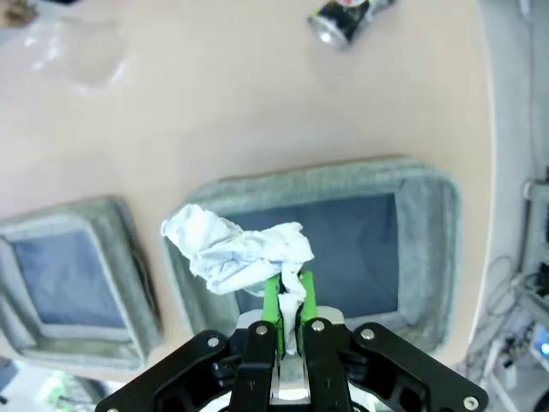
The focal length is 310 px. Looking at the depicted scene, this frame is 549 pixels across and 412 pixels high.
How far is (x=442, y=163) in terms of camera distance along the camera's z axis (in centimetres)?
33.1

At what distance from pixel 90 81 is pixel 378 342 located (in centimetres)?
40.4

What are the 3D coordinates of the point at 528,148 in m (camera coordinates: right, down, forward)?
(1.233, -0.310, 1.122)

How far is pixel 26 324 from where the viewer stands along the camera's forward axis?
39.2 centimetres

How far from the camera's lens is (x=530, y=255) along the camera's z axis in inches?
45.30

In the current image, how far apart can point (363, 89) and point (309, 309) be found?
0.276 metres

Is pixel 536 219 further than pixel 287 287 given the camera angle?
Yes

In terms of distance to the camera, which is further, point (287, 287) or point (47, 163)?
point (47, 163)

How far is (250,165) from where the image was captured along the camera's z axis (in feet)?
1.128

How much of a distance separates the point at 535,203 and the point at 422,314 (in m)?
1.301

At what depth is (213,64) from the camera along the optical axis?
0.316 metres

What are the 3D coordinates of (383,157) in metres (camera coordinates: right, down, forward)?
(0.124, -0.062, 0.334)

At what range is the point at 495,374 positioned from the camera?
4.448 ft

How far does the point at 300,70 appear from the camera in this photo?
0.314 m

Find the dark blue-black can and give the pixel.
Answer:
(346, 19)

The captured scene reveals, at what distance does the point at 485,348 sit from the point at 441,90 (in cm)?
179.6

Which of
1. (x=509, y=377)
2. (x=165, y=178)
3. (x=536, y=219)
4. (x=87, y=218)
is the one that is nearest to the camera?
(x=87, y=218)

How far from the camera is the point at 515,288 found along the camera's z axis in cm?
126.9
